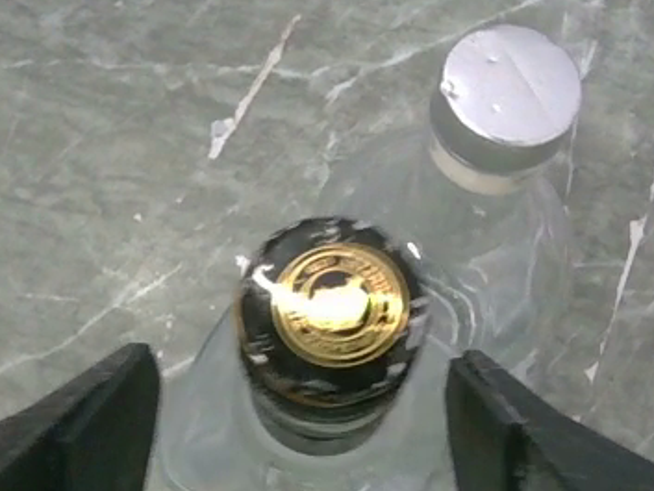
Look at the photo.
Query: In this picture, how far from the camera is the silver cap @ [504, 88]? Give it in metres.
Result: 0.183 m.
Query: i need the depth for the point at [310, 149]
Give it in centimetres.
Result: 43.9 cm.
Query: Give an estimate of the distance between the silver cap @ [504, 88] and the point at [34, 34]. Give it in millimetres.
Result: 356 mm.
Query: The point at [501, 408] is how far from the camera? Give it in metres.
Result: 0.108 m.
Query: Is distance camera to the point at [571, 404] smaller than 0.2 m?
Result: No.
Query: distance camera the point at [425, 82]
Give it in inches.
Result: 18.0 in.
